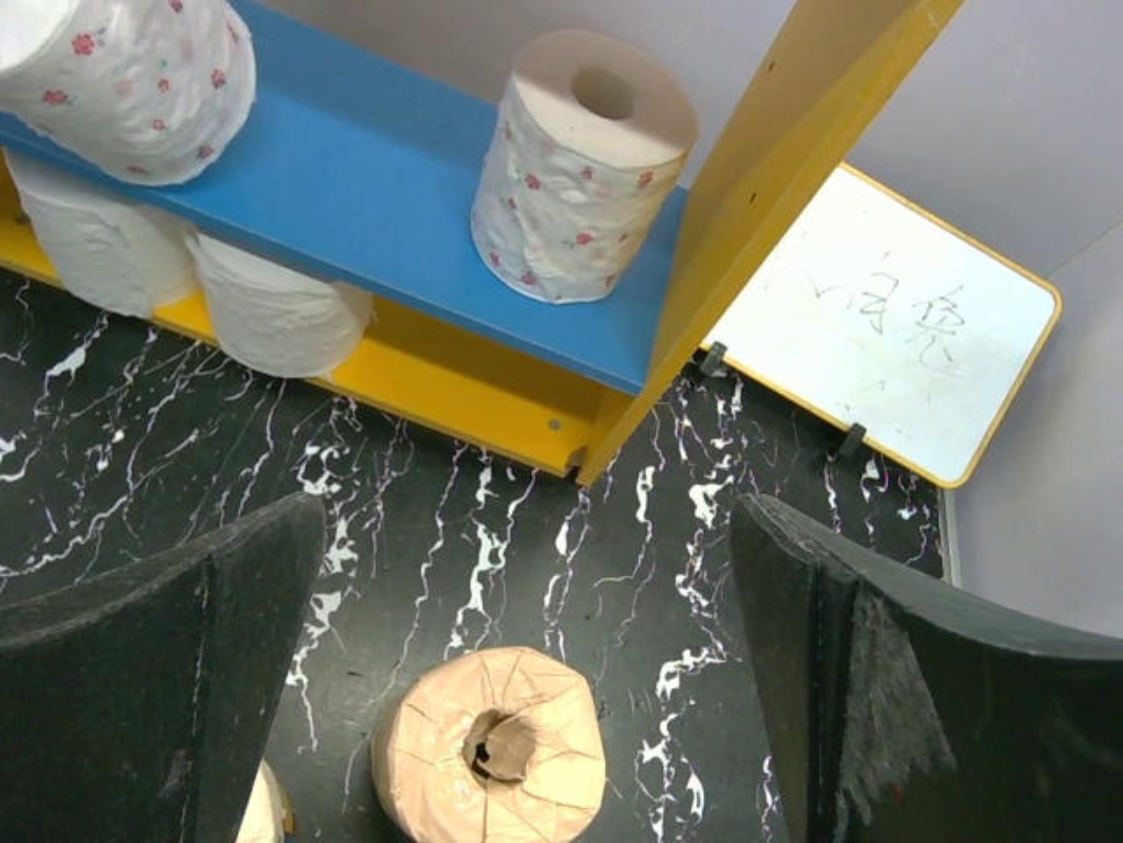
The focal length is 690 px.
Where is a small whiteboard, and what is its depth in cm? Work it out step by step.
Location: (886, 324)
Edges: (830, 420), (942, 225)
Span in pixels = √((942 − 830)² + (420 − 225)²) = 225 px
Real span ≈ 20.5 cm
Depth = focal length × real span ÷ span in pixels = 690 × 20.5 ÷ 225 = 62.9 cm
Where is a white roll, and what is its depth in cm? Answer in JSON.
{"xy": [599, 127], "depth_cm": 35.1}
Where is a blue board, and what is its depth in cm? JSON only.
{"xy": [348, 176], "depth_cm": 44.0}
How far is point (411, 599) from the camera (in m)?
0.466
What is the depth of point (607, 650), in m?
0.488
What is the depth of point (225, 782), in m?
0.103
